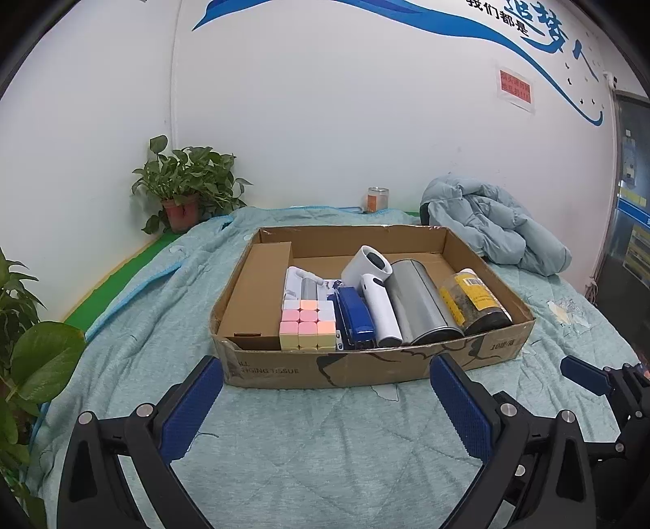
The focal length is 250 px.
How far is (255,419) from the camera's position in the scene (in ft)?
0.81

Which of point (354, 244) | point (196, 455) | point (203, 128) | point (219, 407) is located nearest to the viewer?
point (196, 455)

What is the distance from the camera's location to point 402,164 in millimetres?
1001

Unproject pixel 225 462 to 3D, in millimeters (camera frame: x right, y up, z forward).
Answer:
(-109, -211, 191)

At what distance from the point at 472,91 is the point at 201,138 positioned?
4.133ft

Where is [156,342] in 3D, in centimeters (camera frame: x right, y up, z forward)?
(-29.3, -13.0, 34.7)

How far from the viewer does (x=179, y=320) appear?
40.1 cm

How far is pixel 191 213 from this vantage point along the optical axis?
0.88 meters

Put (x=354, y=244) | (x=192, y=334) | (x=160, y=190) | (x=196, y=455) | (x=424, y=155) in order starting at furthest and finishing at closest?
(x=424, y=155), (x=160, y=190), (x=354, y=244), (x=192, y=334), (x=196, y=455)

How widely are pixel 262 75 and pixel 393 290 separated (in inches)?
38.97

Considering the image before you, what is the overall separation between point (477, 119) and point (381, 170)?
59.2 centimetres

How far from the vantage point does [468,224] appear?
61.5 cm

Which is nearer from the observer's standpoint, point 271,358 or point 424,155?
point 271,358

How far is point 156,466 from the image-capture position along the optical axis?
3.7 centimetres

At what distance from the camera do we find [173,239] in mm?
858

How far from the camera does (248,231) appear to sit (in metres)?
0.83

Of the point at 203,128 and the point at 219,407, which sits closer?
the point at 219,407

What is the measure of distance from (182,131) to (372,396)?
116.8 cm

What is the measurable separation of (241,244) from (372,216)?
0.51 meters

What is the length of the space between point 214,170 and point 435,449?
101.6 centimetres

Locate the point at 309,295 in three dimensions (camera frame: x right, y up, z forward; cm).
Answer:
(-2.3, -4.4, 36.1)

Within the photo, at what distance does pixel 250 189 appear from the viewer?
1.02m

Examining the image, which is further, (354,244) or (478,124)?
(478,124)
